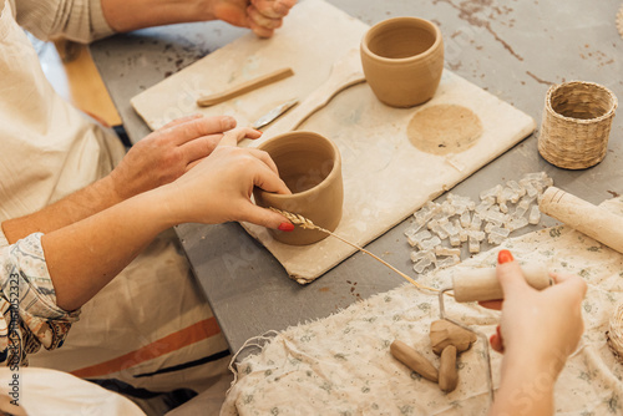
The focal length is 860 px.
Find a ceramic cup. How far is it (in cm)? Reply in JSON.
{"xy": [305, 183], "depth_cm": 86.1}
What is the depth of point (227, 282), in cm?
82.0
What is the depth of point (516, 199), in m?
0.82
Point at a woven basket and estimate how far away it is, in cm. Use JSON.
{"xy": [576, 125], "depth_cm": 78.9}
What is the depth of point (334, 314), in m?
0.78
